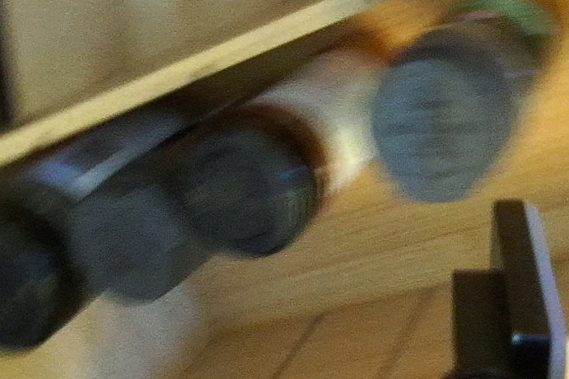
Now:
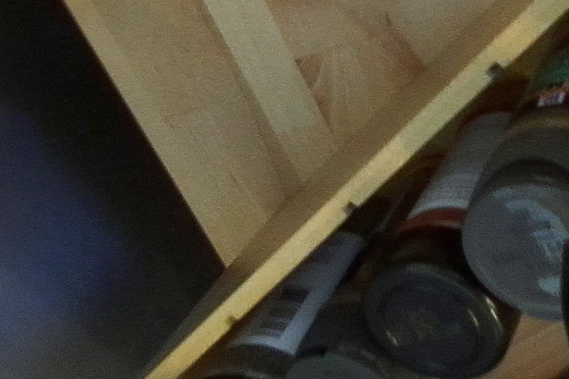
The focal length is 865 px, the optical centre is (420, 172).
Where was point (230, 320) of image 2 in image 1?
[44, 137]
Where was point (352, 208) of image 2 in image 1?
[201, 75]
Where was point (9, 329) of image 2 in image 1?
out of view
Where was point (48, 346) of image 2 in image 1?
out of view
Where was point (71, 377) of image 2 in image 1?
out of view
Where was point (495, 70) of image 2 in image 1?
out of view
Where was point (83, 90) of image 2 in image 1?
out of view
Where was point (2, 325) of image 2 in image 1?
out of view
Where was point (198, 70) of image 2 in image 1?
out of view
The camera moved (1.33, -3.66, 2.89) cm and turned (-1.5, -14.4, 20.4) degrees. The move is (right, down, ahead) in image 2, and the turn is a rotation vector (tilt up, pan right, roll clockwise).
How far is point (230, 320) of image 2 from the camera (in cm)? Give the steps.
In image 1: (44, 137)
Lens distortion: small
Without the rotation = (44, 137) rotated by (1.5, 14.4, -20.4) degrees = (284, 205)
Disparity in y = 205 - 320 = -115 px
Pixels from centre = 205 - 172 = 33 px
Depth = (focal length * move down - pixels from centre * move ahead) / disparity = (865 * (-3.66) - 33 * 2.89) / (-115) = (-3165.9 - 95.37) / (-115) = -3261.27 / (-115) = 28.4 cm
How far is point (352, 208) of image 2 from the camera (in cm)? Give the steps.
In image 1: (201, 75)
Lens distortion: small
Without the rotation = (201, 75) rotated by (1.5, 14.4, -20.4) degrees = (395, 98)
Disparity in y = 98 - 208 = -110 px
Pixels from centre = 98 - 172 = -74 px
Depth = (focal length * move down - pixels from centre * move ahead) / disparity = (865 * (-3.66) - (-74) * 2.89) / (-110) = (-3165.9 - (-213.86)) / (-110) = -2952.04 / (-110) = 26.8 cm
